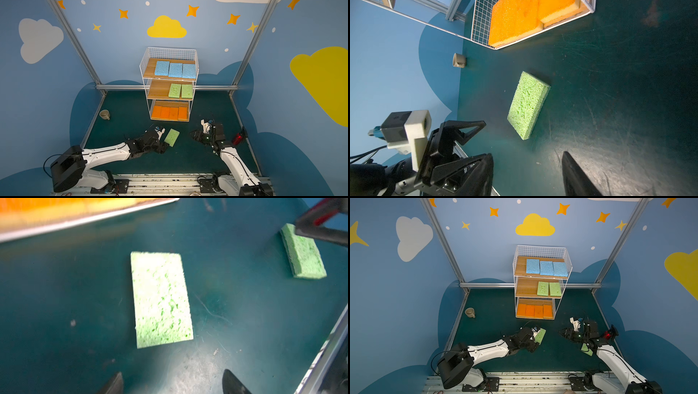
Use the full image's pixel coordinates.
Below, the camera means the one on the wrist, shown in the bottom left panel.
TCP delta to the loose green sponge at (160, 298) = left 0.01 m; up 0.02 m; forward 0.09 m
